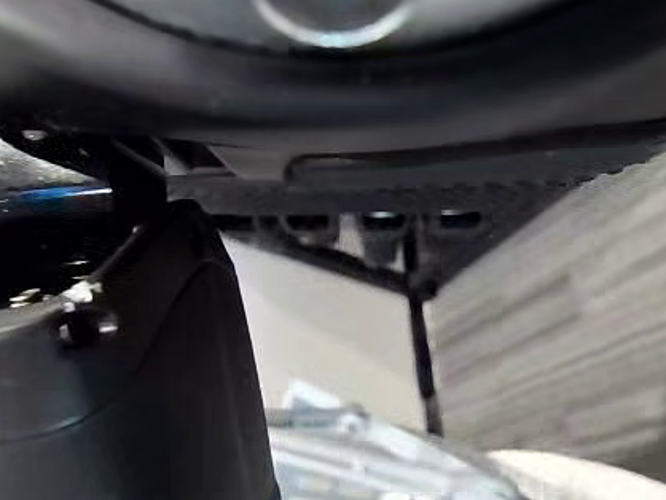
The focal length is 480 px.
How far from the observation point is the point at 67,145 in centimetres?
5.7

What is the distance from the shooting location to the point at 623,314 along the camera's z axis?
30.13 inches

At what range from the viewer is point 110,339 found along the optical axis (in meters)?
0.048

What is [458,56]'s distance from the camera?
0.184 feet

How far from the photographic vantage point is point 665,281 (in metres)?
0.729

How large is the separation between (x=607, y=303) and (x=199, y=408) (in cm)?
85.4

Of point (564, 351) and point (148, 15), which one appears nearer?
point (148, 15)

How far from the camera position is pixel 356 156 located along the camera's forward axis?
66 millimetres

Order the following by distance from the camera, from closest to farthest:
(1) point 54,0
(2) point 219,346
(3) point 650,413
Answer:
(1) point 54,0 < (2) point 219,346 < (3) point 650,413

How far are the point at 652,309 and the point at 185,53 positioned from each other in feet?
2.761

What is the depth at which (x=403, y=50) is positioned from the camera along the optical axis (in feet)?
0.179

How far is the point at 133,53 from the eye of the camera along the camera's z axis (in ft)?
0.155

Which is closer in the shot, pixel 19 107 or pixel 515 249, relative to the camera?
pixel 19 107

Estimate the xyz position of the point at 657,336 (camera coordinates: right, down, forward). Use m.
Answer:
(0.462, 0.126, 0.721)

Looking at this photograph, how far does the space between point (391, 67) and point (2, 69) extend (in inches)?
1.62

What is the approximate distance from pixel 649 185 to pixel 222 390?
0.878m

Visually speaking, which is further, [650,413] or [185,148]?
[650,413]

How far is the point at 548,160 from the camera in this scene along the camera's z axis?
0.070m

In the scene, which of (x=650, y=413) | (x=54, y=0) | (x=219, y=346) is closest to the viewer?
(x=54, y=0)

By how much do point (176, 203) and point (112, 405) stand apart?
3.1 cm

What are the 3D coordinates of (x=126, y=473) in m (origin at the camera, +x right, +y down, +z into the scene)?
(-0.023, 0.024, 0.050)

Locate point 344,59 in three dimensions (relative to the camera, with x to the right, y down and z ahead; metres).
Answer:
(0.001, -0.021, 0.054)
